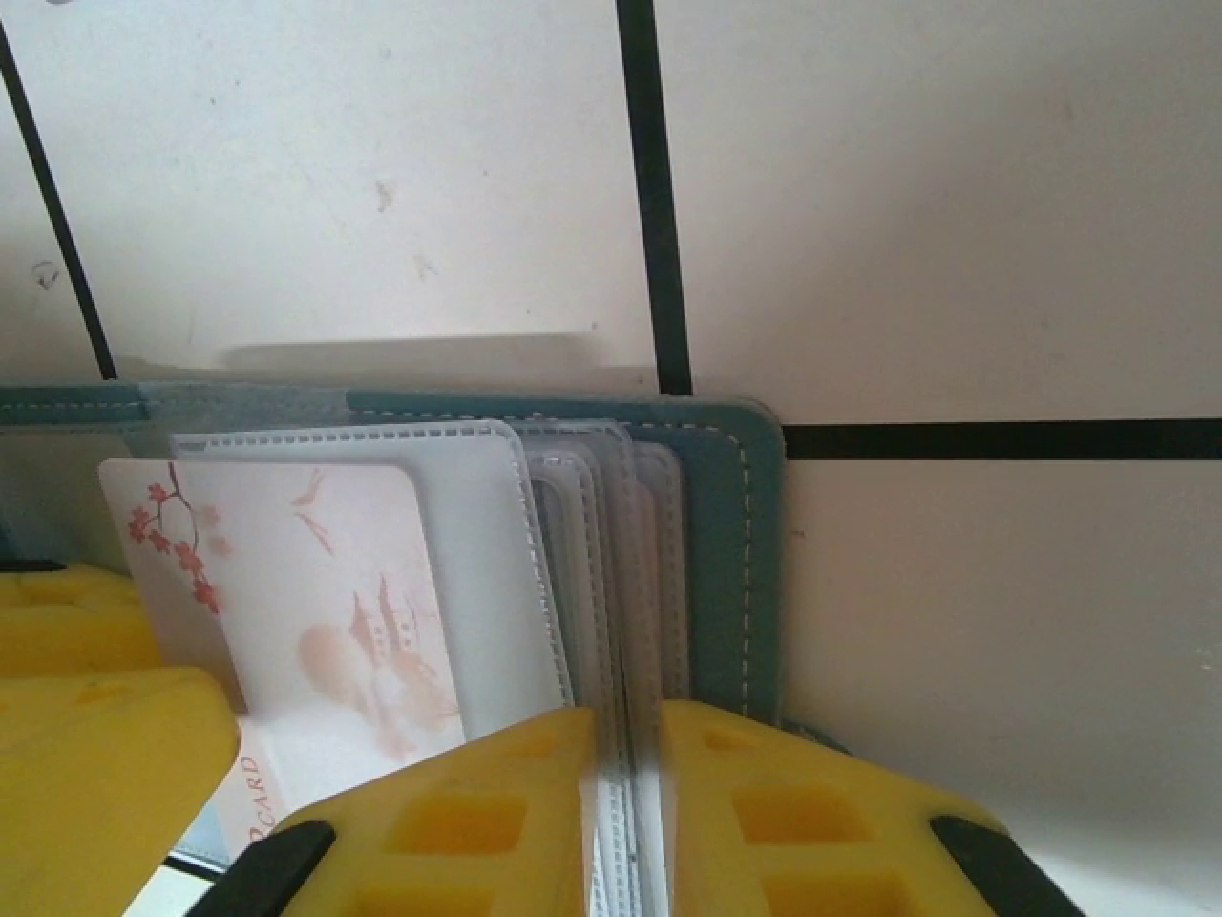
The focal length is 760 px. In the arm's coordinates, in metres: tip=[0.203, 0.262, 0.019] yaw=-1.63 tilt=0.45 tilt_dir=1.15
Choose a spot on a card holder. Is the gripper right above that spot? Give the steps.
Card holder: pixel (736, 556)
Spot straight below the gripper: (631, 738)
Offset right in the image ≈ 0.012 m
Offset up in the image ≈ 0.025 m
Image right, in the arm's axes = (cos(yaw), sin(yaw)) = (cos(-1.63), sin(-1.63)) = (-0.059, -0.998)
Image up, in the arm's axes = (-sin(yaw), cos(yaw)) = (0.998, -0.059)
Move = offset right × image right + offset up × image up = 0.012 × (-0.059, -0.998) + 0.025 × (0.998, -0.059) = (0.024, -0.013) m
Target = tip + move = (0.203, 0.262) + (0.024, -0.013) = (0.227, 0.249) m
Length of the move = √(0.024² + (-0.013)²) = 0.027 m
Lined up (within 0.02 m)? 0.027 ≥ 0.02, so no
